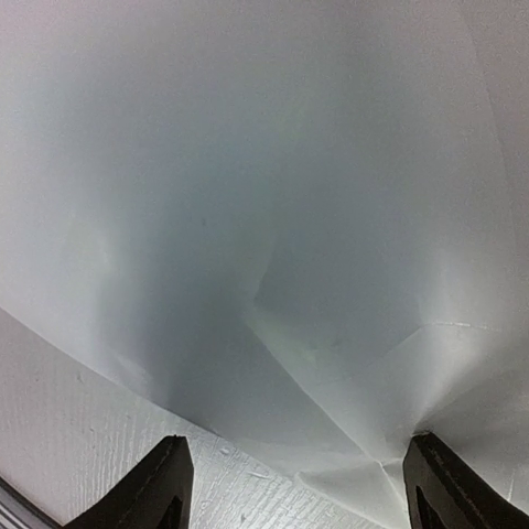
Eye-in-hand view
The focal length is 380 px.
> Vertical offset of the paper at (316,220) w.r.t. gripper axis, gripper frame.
59 millimetres up
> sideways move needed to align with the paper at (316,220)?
2 millimetres to the right
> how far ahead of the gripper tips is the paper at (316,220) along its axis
17 millimetres
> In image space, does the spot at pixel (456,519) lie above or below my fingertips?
below
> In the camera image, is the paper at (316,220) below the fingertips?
no
